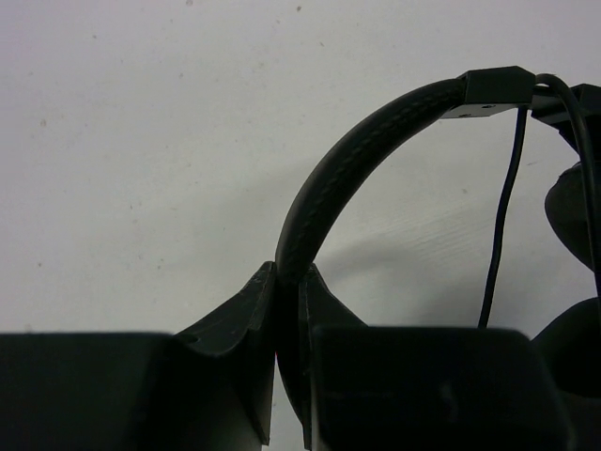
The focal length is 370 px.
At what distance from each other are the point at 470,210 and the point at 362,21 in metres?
0.204

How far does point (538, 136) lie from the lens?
30.5 centimetres

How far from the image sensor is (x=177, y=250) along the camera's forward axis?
301 mm

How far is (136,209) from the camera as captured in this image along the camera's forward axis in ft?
1.021

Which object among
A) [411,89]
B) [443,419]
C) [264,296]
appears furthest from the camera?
[411,89]

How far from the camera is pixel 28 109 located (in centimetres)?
34.2

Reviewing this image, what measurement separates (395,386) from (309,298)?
0.073m

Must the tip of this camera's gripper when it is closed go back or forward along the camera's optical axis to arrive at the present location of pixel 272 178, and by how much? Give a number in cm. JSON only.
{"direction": "forward", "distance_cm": 16.1}

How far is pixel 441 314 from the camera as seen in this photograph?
0.277m

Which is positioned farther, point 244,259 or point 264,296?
point 244,259

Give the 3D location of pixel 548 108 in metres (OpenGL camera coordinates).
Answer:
(0.091, 0.045, -0.134)

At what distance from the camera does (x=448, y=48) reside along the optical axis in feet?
1.085

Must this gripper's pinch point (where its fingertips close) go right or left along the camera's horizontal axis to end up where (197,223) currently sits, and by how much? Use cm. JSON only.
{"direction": "left", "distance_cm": 8.2}

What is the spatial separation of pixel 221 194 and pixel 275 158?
2.20 inches

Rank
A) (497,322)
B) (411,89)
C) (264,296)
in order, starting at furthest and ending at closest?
(411,89)
(497,322)
(264,296)

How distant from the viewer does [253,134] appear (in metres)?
0.322

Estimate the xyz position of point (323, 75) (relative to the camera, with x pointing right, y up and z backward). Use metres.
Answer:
(0.019, 0.140, -0.331)

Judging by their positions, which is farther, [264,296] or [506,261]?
[506,261]

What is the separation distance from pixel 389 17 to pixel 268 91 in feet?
0.446

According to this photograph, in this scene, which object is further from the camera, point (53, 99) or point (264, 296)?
point (53, 99)

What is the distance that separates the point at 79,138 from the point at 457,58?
0.351 meters

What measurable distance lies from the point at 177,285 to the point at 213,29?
0.803 ft

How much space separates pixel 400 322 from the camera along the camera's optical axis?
10.90 inches

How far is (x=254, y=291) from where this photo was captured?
0.111 metres

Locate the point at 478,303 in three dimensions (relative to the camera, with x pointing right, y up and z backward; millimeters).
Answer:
(133, -56, -277)

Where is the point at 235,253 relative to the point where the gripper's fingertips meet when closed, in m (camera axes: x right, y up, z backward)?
(-0.049, -0.002, -0.148)

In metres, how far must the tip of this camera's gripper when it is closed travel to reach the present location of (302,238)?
0.035
